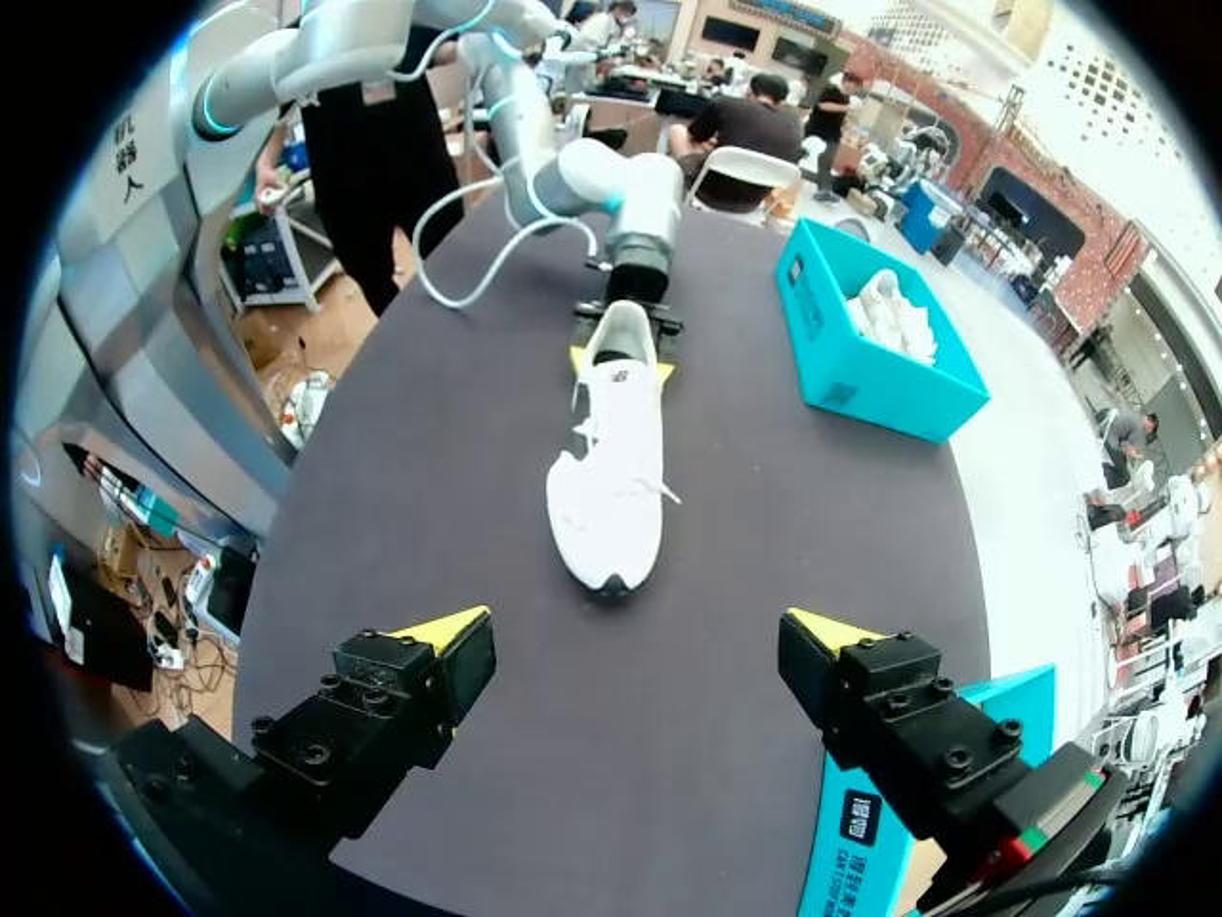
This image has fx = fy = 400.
[request] If the arm adds an item to the right end of the row formed by the shoebox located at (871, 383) and the shoe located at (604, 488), which one does it go next to, the shoe or the shoebox?
[reply] the shoebox
[request] Suppose a camera move to centre the shoebox is too large. Which side of centre will the shoebox end up on, left or right?
[reply] left
